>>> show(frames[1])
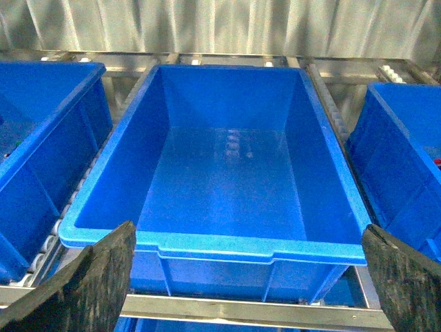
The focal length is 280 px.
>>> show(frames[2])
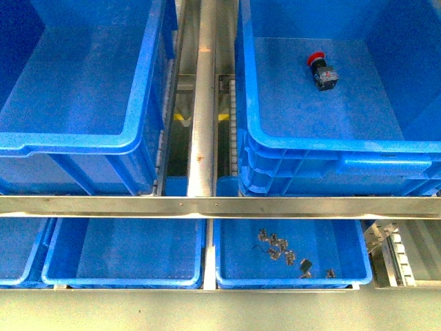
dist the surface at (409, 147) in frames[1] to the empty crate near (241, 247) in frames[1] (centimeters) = 34
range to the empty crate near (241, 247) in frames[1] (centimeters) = 28
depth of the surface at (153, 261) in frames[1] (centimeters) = 33
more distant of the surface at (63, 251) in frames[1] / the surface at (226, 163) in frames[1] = surface at (226, 163) in frames[1]
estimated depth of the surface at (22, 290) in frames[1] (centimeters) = 39
